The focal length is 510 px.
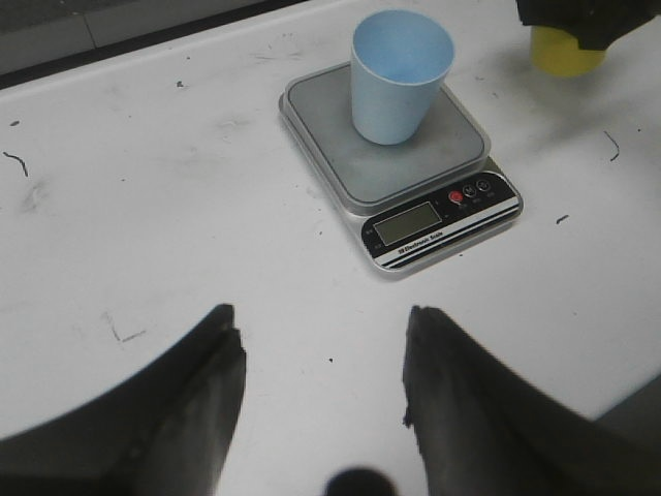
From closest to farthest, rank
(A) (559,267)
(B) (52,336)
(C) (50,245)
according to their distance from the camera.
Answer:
(B) (52,336) < (C) (50,245) < (A) (559,267)

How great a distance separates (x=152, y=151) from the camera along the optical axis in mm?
448

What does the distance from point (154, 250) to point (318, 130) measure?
0.540 ft

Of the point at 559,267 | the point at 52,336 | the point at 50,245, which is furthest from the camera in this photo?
the point at 559,267

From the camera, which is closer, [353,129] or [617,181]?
[353,129]

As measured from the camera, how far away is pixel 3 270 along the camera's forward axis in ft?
1.256

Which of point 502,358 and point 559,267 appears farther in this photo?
point 559,267

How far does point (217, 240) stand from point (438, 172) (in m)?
0.189

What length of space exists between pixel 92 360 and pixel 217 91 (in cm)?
26.5

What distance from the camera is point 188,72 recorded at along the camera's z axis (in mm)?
498

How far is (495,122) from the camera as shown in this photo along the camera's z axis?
1.630ft

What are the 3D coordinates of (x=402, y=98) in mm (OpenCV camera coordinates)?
(50, -90, 360)

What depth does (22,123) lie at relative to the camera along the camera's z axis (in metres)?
0.452

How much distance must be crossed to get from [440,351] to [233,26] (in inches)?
20.01

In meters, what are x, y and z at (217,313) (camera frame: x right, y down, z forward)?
(-0.025, 0.020, 0.113)

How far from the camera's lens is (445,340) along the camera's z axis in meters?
0.099

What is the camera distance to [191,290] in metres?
0.386

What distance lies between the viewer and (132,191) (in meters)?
0.426

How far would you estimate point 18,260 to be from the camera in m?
0.388

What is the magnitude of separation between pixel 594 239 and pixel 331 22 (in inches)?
13.50

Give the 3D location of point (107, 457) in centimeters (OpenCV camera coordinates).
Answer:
(-2.8, 2.9, 6.3)

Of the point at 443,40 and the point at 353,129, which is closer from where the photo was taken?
the point at 443,40

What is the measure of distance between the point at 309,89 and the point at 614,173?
293 millimetres
